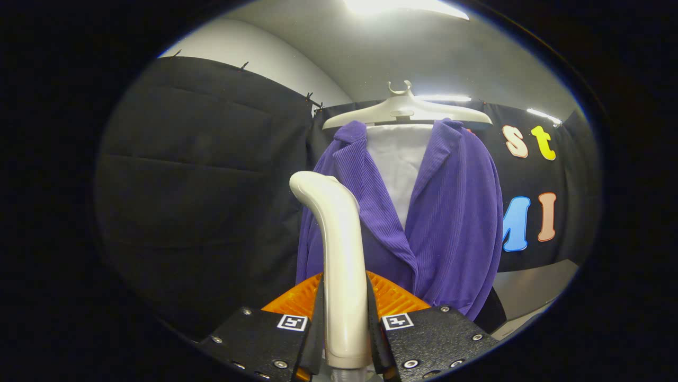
The picture puts the spot at <331, 223> at a depth of 13.3 centimeters.
The picture puts the purple jacket located at <449, 213> at a depth of 22.0 centimeters.
The picture puts the steamer located at <341, 265> at a depth of 11.2 centimeters.
The picture puts the spot at <473, 165> at a depth of 21.7 centimeters.
The picture puts the white shirt located at <397, 158> at a depth of 28.2 centimeters.
The picture puts the spot at <438, 251> at a depth of 21.4 centimeters.
From the white shirt located at <397, 158> to the spot at <439, 262> it is 20.4 centimeters.
